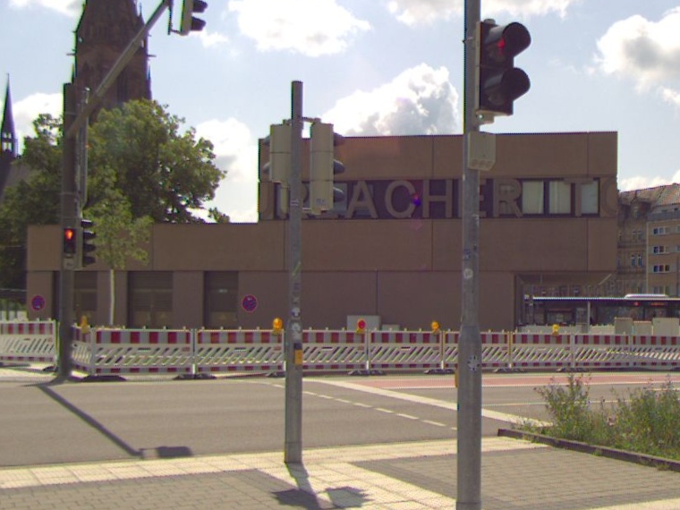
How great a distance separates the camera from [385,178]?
31.9 metres

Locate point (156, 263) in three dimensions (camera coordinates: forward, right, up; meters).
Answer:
(33.57, -6.73, -0.33)

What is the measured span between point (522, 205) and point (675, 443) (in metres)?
22.7

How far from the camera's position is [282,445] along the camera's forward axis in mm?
8274

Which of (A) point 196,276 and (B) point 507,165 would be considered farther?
(A) point 196,276

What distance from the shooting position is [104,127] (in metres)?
80.6

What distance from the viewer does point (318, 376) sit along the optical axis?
17.8 m

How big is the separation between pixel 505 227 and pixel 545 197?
1746 millimetres

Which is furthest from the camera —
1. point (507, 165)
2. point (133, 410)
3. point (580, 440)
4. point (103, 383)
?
point (507, 165)

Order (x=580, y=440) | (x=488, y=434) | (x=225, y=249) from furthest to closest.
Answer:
(x=225, y=249), (x=488, y=434), (x=580, y=440)

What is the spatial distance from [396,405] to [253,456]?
15.9ft

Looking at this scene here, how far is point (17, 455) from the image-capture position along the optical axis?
8.59 metres

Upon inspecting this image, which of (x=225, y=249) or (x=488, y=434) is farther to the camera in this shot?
(x=225, y=249)

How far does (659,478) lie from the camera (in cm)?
726

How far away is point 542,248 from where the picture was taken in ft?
99.2

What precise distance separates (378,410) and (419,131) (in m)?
20.4

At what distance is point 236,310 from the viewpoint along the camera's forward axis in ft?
107

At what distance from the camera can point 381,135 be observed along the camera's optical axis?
31.8 m

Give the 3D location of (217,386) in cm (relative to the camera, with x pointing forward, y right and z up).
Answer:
(1523, -205, -217)

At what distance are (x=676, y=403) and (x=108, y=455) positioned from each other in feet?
20.2

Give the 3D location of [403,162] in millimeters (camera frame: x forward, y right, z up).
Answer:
(31576, 2297, 3174)

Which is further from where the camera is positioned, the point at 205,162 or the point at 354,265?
the point at 205,162

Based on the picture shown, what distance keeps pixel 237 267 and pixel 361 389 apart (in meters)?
18.3
